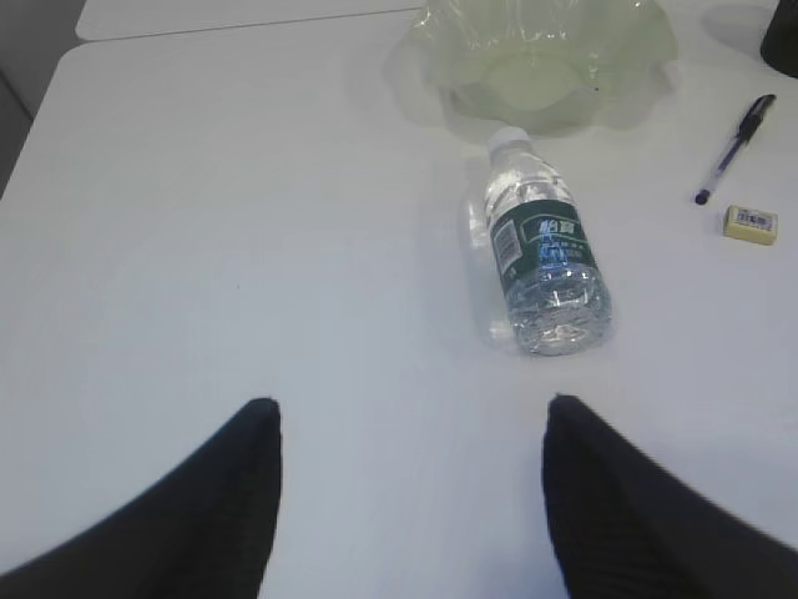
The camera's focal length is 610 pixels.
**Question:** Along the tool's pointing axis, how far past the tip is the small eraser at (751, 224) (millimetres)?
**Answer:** The along-axis distance from the fingertips to the small eraser at (751, 224) works out to 318 mm.

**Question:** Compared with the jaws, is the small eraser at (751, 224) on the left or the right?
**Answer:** Measured against the claw, the small eraser at (751, 224) lies right.

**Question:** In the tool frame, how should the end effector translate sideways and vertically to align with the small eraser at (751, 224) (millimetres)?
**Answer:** In the gripper's frame, pointing the fingers straight at the small eraser at (751, 224) calls for a shift of 241 mm right and 47 mm down.

